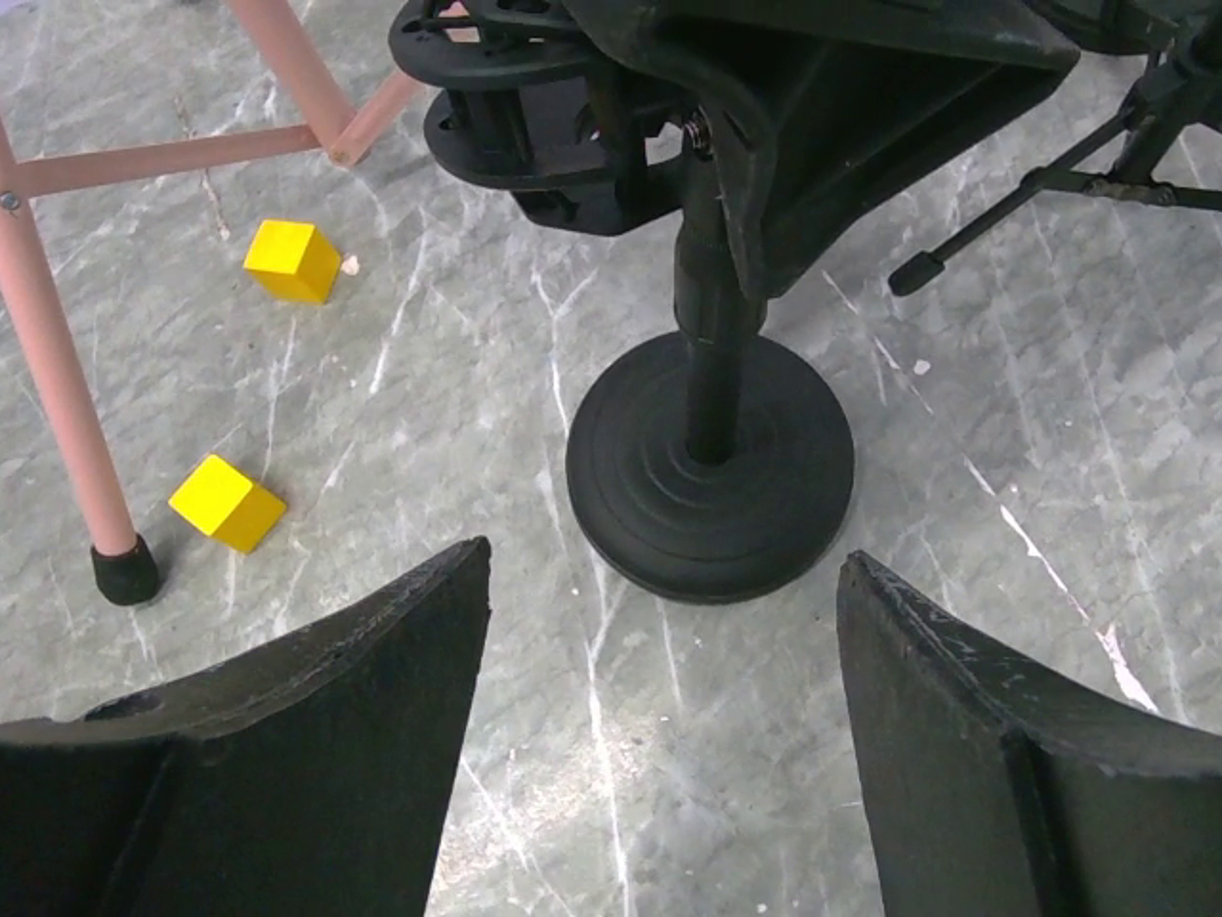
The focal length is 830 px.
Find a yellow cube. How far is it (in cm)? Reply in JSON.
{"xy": [230, 507], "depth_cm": 30.8}
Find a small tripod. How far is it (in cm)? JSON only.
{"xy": [1207, 81], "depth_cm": 26.9}
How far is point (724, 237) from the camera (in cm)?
19.5
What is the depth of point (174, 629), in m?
0.318
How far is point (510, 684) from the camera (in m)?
0.301
